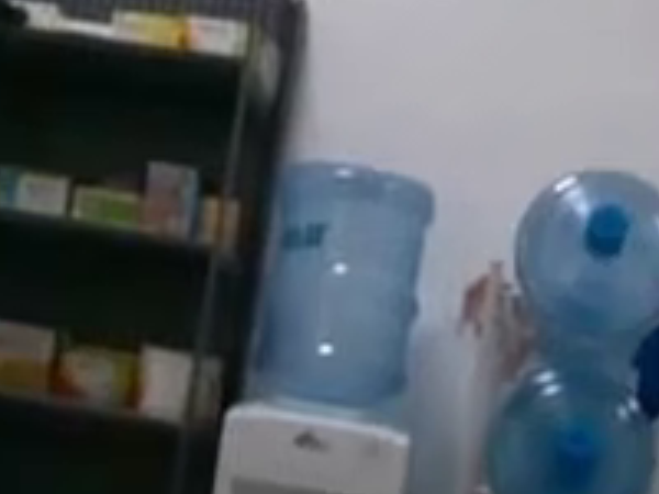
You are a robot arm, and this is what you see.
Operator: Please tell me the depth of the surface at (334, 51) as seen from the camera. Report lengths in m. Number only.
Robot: 2.136
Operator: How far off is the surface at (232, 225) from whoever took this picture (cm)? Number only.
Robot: 203.5
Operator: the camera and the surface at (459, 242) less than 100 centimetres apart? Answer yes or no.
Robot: No
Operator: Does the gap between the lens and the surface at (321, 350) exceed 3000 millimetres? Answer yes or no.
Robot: No
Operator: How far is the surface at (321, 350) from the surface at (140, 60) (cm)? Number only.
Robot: 61.6
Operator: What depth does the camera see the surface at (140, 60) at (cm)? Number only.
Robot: 196.8
